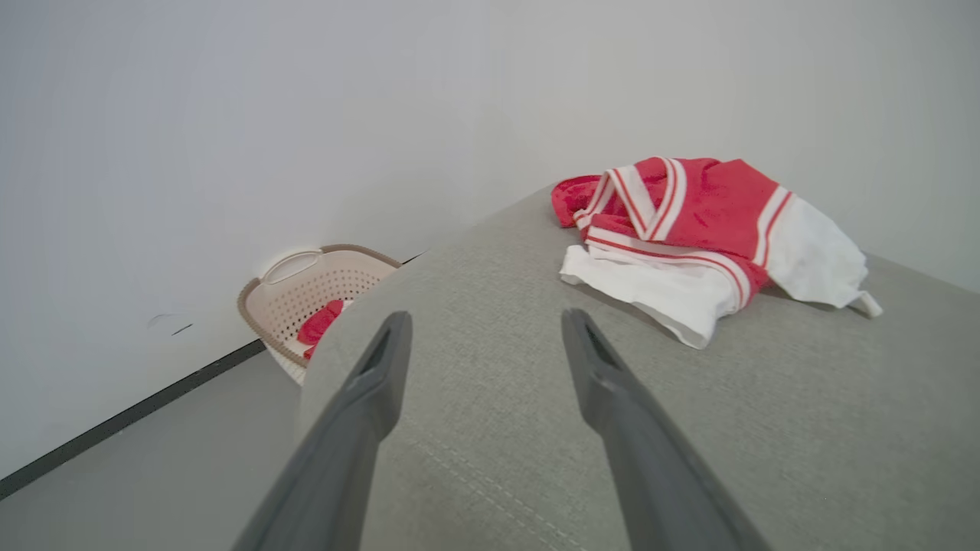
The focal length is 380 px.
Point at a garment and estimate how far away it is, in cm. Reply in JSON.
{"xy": [675, 213], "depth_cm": 31.5}
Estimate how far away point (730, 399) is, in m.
0.232
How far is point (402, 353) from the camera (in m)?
0.096
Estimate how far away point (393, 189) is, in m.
0.813
